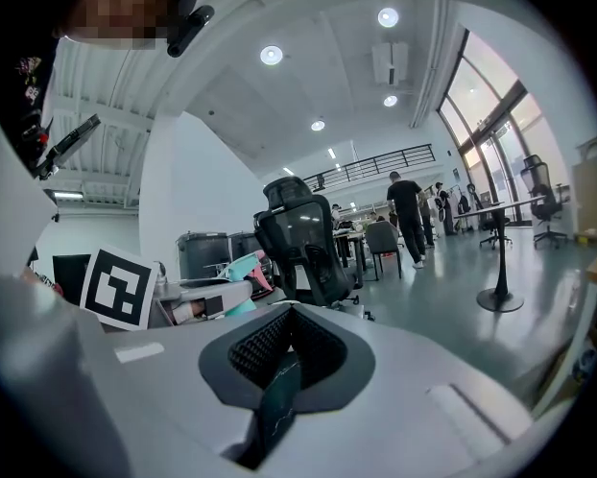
Q1. How far does pixel (296,132) lie from the point of view of this shot?
[a] 5.1 m
[b] 2.7 m
[c] 9.4 m
[d] 1.5 m
A1. [a] 5.1 m

Q2. Work out how far pixel (248,195) is from pixel (275,252).
[a] 11.9 m
[b] 2.6 m
[c] 5.5 m
[d] 1.2 m
A2. [b] 2.6 m

Q3. Verify: pixel (319,109) has smaller depth from the camera than pixel (318,286).
[a] Yes
[b] No
A3. [b] No

Q4. Where along the depth axis is pixel (188,255), counting from the camera?
[a] 1.3 m
[b] 2.6 m
A4. [a] 1.3 m

Q5. What's the range from the camera to pixel (275,252)?
[a] 1.0 m
[b] 2.0 m
A5. [a] 1.0 m

Q6. Camera distance of pixel (361,122)?
[a] 1.7 m
[b] 2.7 m
[c] 7.3 m
[d] 4.5 m
A6. [d] 4.5 m

